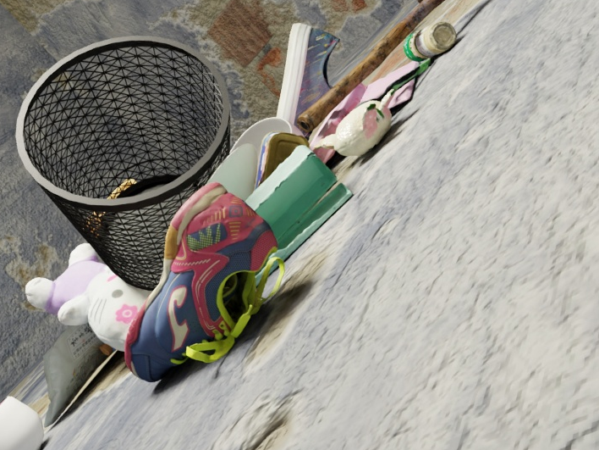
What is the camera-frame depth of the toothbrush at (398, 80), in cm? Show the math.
Edges: (360, 100), (431, 62)
Real size across the line of sight: about 9.8 cm
Size in pixels = sqrt((431 - 360)^2 + (100 - 62)^2) = 81 px
Focal length: about 780 px
Depth = focal length * real size / size in pixels = 780 * 9.8 / 81 = 94.4 cm
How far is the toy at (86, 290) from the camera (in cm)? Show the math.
Edges: (26, 283), (125, 342)
Real size across the line of sight: about 14.8 cm
Size in pixels = sqrt((125 - 26)^2 + (342 - 283)^2) = 115 px
Depth = focal length * real size / size in pixels = 780 * 14.8 / 115 = 100.4 cm
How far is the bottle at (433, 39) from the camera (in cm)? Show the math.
Edges: (404, 52), (456, 31)
Real size across the line of sight: about 7.5 cm
Size in pixels = sqrt((456 - 404)^2 + (52 - 31)^2) = 56 px
Depth = focal length * real size / size in pixels = 780 * 7.5 / 56 = 104.5 cm
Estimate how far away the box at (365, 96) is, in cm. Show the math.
Edges: (311, 148), (419, 63)
Real size across the line of sight: about 18.4 cm
Size in pixels = sqrt((419 - 311)^2 + (148 - 63)^2) = 137 px
Depth = focal length * real size / size in pixels = 780 * 18.4 / 137 = 104.8 cm
